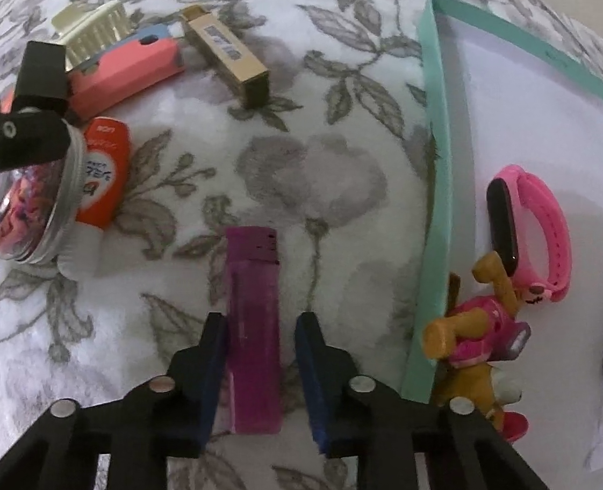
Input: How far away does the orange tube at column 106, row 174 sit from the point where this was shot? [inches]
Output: The scene depth at the orange tube at column 106, row 174 is 4.8 inches.
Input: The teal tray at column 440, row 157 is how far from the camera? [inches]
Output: The estimated depth of the teal tray at column 440, row 157 from the camera is 4.9 inches.
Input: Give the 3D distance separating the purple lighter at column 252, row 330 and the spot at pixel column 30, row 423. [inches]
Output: The direct distance between the purple lighter at column 252, row 330 and the spot at pixel column 30, row 423 works out to 4.9 inches.
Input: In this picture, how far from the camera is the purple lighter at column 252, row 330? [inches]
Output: The purple lighter at column 252, row 330 appears at a camera distance of 4.5 inches.
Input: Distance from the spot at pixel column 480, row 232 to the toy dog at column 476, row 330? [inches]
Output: The segment joining the toy dog at column 476, row 330 and the spot at pixel column 480, row 232 has a length of 2.4 inches.
